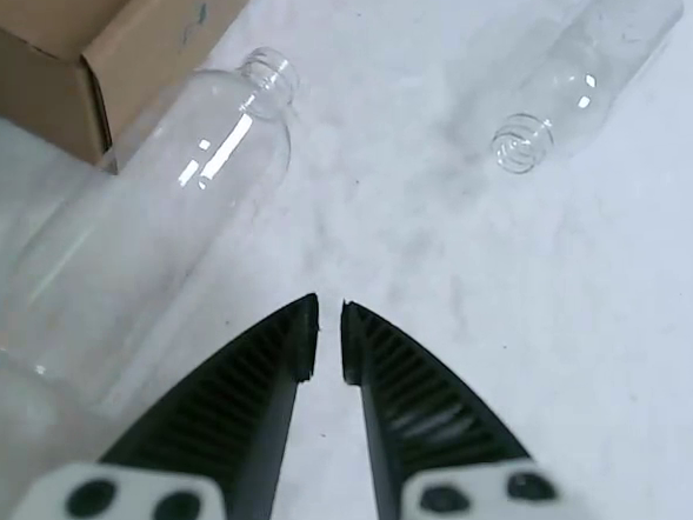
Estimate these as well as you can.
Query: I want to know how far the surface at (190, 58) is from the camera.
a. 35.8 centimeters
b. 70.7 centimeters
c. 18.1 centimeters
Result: c
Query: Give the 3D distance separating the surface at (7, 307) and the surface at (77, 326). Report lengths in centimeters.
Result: 1.9 centimeters.
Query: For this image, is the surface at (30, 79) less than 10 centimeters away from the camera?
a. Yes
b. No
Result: b
